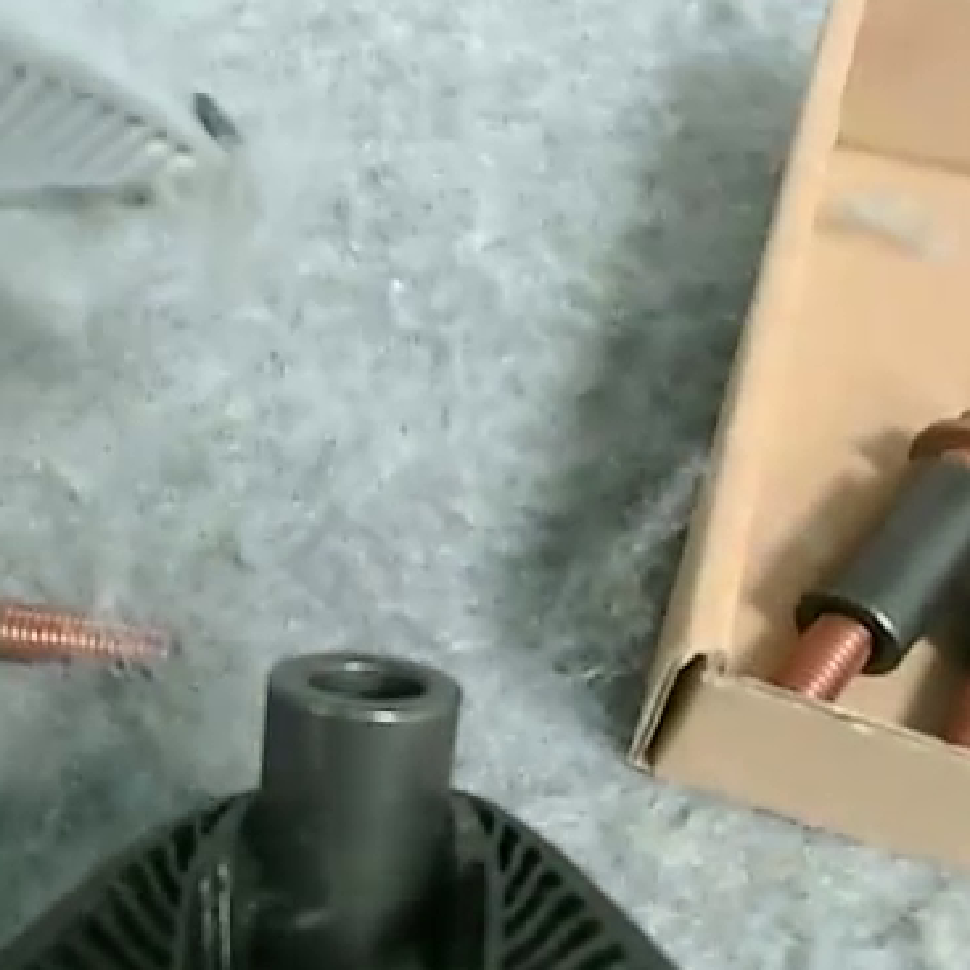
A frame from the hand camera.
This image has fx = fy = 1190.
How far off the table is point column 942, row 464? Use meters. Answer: 0.015m
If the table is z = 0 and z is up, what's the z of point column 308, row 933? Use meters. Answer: 0.054m
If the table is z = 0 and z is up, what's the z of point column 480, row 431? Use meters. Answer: 0.000m
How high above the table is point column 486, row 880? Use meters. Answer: 0.055m
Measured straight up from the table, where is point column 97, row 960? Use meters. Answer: 0.067m
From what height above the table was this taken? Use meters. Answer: 0.165m
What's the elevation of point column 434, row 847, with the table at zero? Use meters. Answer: 0.053m
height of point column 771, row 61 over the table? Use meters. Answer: 0.000m
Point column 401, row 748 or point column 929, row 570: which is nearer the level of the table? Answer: point column 929, row 570
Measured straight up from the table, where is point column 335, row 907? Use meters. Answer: 0.055m
